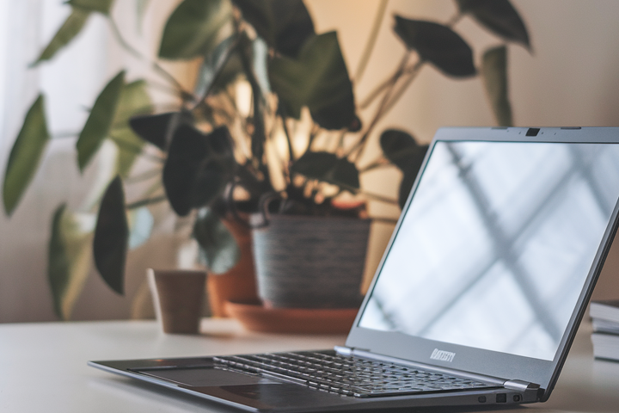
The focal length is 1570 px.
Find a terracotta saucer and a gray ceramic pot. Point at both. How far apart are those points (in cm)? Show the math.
Terracotta saucer: at (292, 319), depth ≈ 183.8 cm
Gray ceramic pot: at (310, 261), depth ≈ 188.9 cm
Gap across the image ≈ 6.8 cm
Depth gap = 188.9 - 183.8 = 5.1 cm
Total distance = √(gap across the image² + depth gap²) = √(6.8² + 5.1²) = 8.5 cm
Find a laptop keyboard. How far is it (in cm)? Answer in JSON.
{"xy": [347, 372], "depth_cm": 141.8}
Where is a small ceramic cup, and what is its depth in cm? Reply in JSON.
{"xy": [178, 298], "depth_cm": 178.1}
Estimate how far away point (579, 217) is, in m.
1.44
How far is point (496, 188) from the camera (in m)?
1.53
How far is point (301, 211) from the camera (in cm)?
195.9
